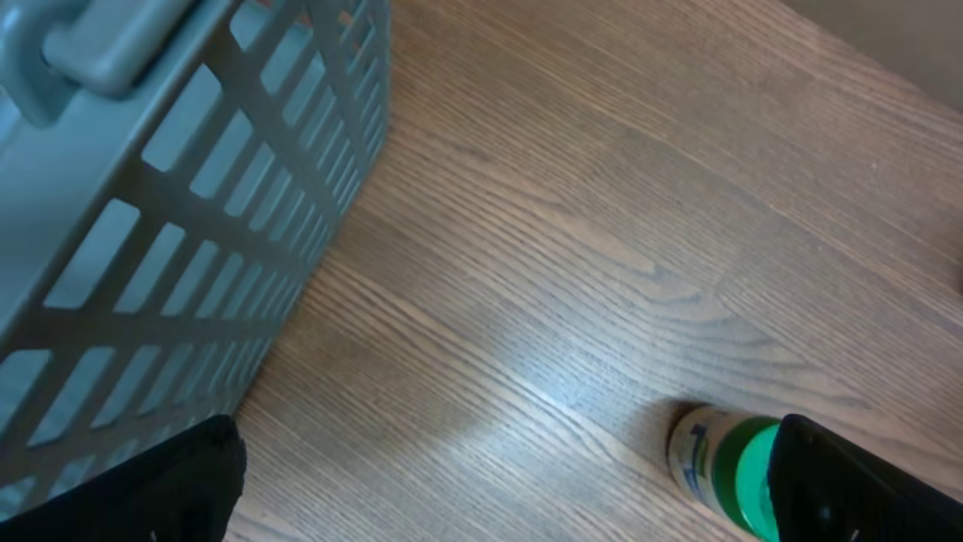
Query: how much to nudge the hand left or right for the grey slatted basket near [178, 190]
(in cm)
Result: left 7.2 centimetres
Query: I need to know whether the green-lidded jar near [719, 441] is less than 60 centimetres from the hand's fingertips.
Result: yes
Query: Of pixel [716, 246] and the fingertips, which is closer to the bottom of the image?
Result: the fingertips
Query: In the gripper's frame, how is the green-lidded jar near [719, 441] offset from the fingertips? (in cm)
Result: right 13.6 centimetres / down 13.8 centimetres / forward 13.7 centimetres
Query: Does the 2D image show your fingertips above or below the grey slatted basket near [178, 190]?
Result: below
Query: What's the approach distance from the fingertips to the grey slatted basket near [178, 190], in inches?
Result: 1.6 inches
